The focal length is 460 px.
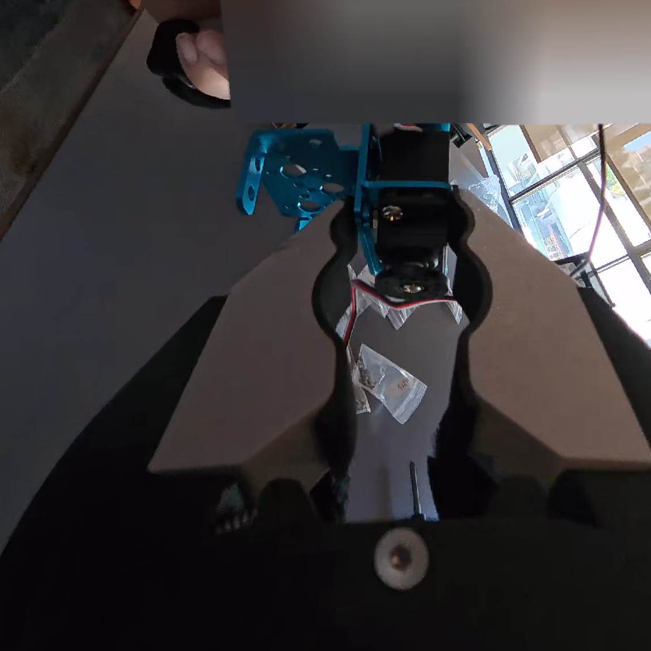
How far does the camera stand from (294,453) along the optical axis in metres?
0.07

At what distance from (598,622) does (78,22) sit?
2095mm

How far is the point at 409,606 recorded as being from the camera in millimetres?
52

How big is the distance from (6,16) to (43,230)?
1.70 m

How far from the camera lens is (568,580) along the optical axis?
51mm

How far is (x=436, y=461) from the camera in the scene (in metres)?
0.36

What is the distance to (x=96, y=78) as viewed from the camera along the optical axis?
26.9 centimetres

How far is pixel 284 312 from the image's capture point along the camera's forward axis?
9.3 cm

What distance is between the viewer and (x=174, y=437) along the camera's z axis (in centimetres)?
7.6

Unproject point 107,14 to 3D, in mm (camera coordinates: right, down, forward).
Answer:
(-815, -1198, 1727)

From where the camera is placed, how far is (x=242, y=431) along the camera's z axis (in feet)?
0.25

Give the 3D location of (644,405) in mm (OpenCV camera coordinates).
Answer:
(49, 12, 67)

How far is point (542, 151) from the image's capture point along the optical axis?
4358 mm

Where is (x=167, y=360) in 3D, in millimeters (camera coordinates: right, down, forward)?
(-26, 4, 88)
